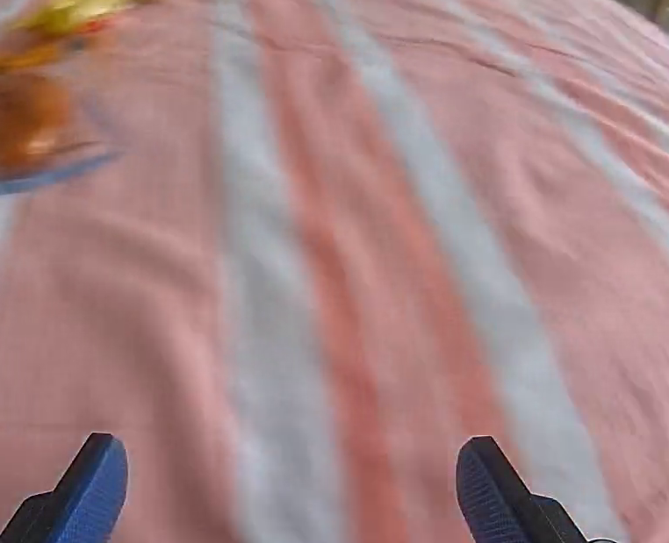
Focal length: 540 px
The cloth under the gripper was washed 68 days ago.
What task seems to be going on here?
The gripper is open and empty above the cloth, but the exact task isn't clear.
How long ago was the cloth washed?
68 days ago
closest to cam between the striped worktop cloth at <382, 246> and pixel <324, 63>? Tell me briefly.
The striped worktop cloth at <382, 246>.
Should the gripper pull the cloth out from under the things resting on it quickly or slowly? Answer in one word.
Slowly
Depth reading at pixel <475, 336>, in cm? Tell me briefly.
It's 13.3 cm away.
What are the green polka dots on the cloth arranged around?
The cloth has no green polka dots; it has stripes.
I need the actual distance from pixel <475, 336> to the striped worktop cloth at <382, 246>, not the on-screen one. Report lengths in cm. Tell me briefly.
Somewhere around 3.7 cm.
